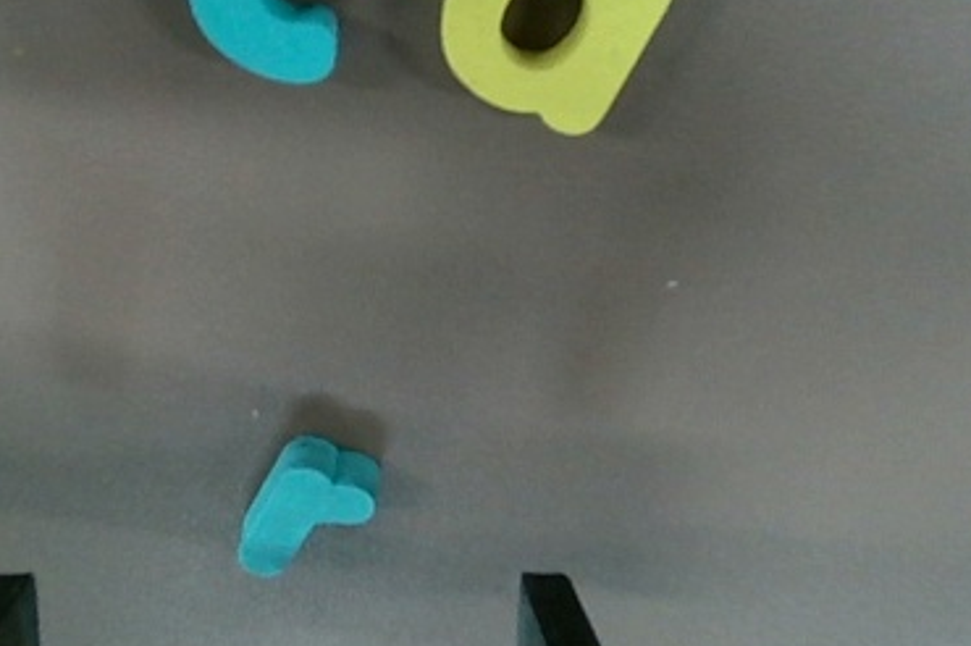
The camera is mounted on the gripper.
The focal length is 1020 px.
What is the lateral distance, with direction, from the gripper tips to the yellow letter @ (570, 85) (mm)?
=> About 39 millimeters right, I think.
